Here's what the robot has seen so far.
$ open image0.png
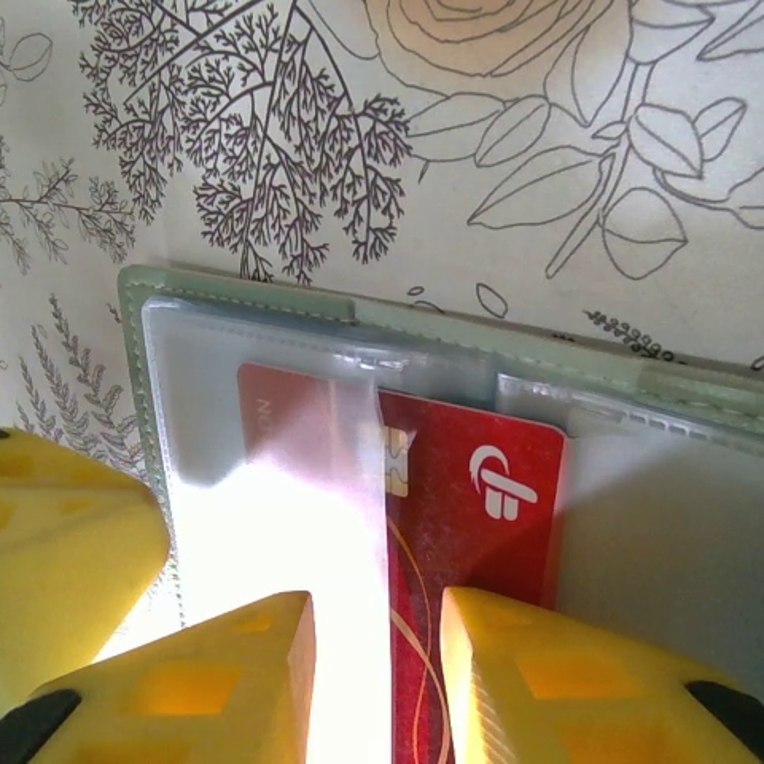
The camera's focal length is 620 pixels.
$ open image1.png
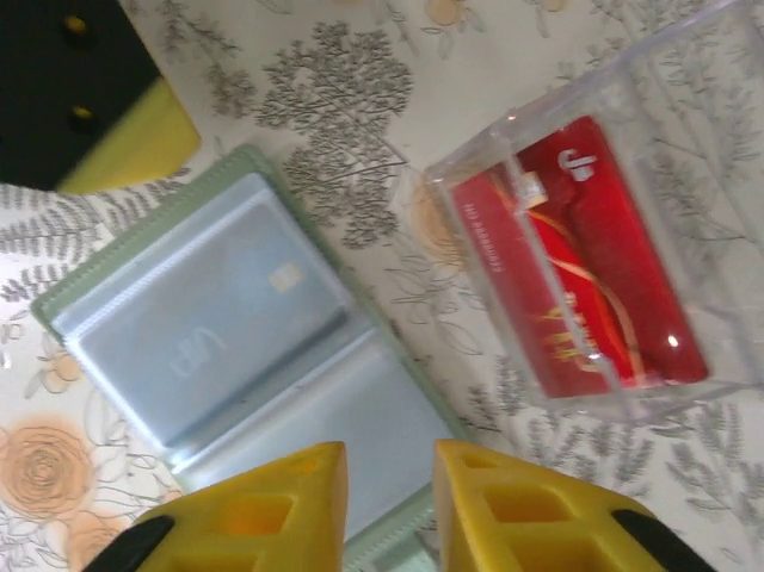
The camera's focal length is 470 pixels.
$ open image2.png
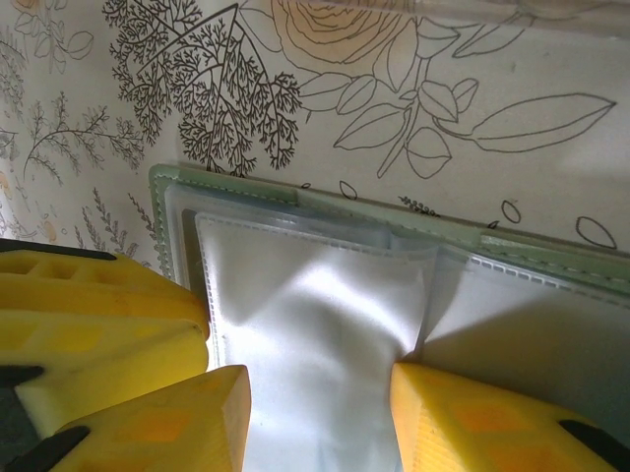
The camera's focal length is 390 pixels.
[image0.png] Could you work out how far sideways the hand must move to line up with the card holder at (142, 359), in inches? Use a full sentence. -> Seen from the wrist camera, the card holder at (142, 359) is offset from the fingertips by 2 inches left.
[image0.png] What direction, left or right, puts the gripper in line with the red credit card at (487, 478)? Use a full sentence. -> Relative to my fingers, the red credit card at (487, 478) is on my right.
